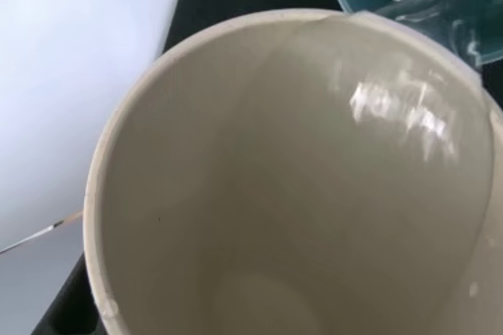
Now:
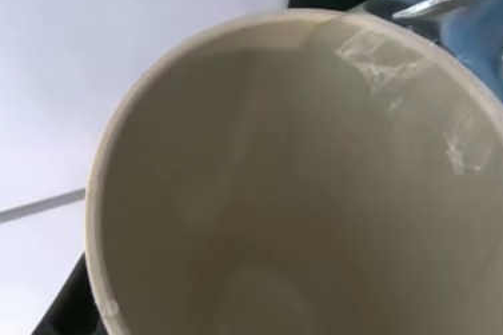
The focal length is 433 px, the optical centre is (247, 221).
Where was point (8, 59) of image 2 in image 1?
out of view
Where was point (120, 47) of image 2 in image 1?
out of view
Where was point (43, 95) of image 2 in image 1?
out of view
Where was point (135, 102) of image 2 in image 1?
moved
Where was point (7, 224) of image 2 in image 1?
out of view
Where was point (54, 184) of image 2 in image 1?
out of view
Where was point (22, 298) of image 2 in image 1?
out of view
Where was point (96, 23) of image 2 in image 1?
out of view
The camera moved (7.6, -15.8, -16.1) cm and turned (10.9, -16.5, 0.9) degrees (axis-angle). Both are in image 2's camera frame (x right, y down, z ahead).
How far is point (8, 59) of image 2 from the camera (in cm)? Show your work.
In image 1: out of view, so can't triangulate
Depth ≈ 26.0 cm
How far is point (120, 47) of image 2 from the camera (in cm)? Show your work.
In image 1: out of view, so can't triangulate
Depth ≈ 26.0 cm
